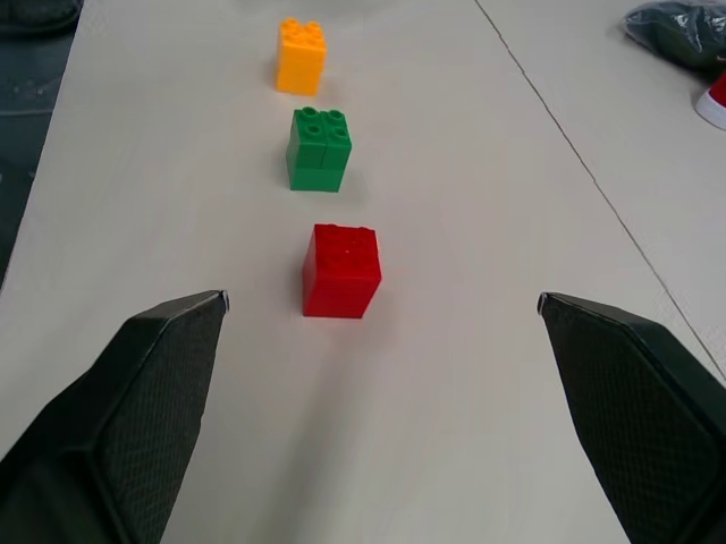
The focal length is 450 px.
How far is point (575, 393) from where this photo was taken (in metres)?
0.09

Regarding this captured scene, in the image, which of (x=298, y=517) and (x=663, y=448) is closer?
(x=663, y=448)

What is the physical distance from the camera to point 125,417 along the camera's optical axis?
5.8cm

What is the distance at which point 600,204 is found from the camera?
0.35 meters

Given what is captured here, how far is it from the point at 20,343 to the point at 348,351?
0.14 metres

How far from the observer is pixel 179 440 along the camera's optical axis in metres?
0.07

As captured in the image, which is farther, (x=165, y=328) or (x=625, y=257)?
(x=625, y=257)

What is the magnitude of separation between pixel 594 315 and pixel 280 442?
0.474 ft

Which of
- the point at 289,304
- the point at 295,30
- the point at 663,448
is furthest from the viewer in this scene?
the point at 295,30

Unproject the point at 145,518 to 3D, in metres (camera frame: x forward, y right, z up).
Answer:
(0.062, -0.030, -0.035)

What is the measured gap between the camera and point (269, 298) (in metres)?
0.23

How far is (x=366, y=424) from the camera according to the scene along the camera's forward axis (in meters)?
0.20

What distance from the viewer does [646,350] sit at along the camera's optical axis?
67 millimetres

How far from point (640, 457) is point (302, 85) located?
311 mm

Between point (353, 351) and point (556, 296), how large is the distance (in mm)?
137

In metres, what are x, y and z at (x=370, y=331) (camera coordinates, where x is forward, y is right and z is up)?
(0.230, 0.007, -0.032)

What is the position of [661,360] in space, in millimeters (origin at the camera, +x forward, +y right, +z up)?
(65, 45, -14)

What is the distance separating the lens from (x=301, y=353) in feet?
0.70

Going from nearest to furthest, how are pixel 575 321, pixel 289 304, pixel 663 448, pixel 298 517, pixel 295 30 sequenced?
pixel 663 448 < pixel 575 321 < pixel 298 517 < pixel 289 304 < pixel 295 30

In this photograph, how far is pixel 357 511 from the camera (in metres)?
0.18

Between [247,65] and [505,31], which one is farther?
[505,31]

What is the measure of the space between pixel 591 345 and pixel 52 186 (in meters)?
0.26
